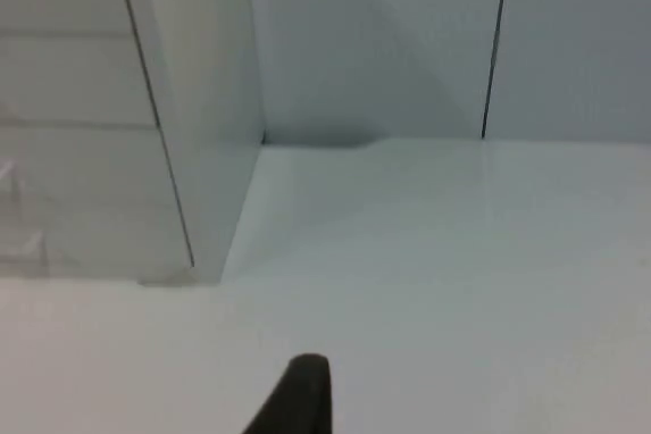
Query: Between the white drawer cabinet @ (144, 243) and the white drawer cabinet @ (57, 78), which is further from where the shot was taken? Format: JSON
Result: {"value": "white drawer cabinet @ (144, 243)"}
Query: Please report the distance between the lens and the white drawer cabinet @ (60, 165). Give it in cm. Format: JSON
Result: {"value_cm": 54.6}
